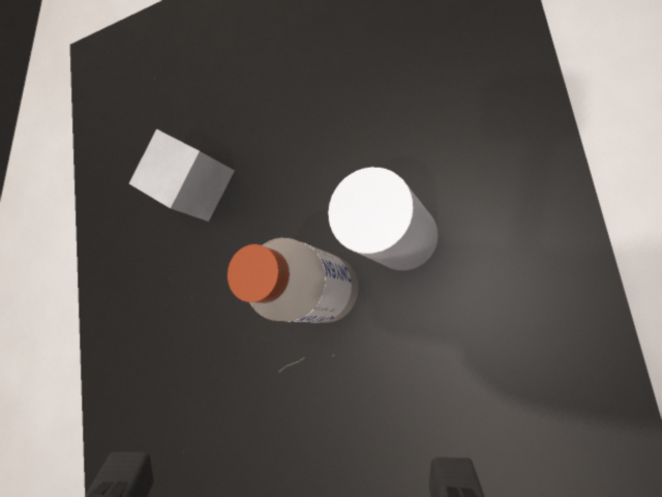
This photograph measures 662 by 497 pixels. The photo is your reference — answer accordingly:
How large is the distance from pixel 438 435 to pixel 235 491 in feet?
0.503

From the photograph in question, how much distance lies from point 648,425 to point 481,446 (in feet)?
0.295

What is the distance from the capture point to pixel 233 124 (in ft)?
1.300

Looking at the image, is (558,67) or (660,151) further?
(558,67)

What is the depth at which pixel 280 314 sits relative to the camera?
26.8 centimetres

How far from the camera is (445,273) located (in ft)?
1.034

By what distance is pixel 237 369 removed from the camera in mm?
360

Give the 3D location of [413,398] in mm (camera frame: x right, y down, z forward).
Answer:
(53, 96, 310)

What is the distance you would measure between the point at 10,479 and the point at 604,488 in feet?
1.542

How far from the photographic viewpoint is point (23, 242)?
470mm

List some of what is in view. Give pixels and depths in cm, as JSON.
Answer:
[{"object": "cylinder", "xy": [382, 220], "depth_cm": 25.2}, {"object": "bottle", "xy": [293, 282], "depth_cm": 25.9}, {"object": "cube", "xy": [181, 176], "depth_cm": 34.9}]

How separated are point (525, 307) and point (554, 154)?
3.81 inches

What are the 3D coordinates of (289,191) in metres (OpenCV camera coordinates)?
(-0.032, -0.044, 0.368)

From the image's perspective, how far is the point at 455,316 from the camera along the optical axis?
1.013 feet

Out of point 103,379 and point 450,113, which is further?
point 103,379

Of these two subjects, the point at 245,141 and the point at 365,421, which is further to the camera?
the point at 245,141

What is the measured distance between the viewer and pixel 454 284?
312 mm

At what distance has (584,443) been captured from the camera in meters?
0.272
